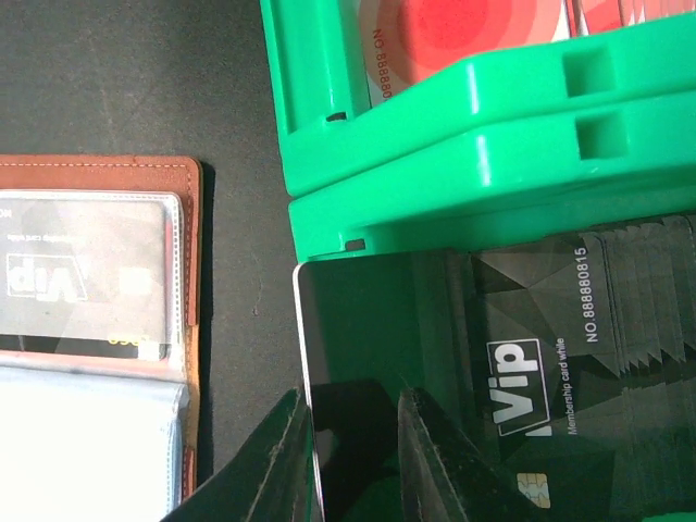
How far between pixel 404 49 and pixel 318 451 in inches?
4.16

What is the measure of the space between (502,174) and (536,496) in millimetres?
111

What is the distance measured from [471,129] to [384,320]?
0.155ft

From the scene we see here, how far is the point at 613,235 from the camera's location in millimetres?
121

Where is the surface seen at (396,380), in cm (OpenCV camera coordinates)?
(1.2, 2.7, 9.7)

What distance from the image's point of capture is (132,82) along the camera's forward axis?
5.95 inches

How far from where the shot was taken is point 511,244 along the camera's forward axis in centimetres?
12.5

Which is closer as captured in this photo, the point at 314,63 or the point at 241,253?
the point at 314,63

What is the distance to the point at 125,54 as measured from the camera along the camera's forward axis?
151 millimetres

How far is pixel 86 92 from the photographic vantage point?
153 millimetres

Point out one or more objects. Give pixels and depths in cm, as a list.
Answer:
- glossy black card (370, 326): 9.3 cm

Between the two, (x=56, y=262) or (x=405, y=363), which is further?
(x=56, y=262)

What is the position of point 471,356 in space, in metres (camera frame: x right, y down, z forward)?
(0.038, 0.028, 0.127)

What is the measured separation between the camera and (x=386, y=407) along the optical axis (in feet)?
0.307

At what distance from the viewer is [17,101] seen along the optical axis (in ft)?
0.512

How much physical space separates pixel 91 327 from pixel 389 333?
112 mm

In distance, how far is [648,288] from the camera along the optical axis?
0.120m

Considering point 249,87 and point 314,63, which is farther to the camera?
point 249,87
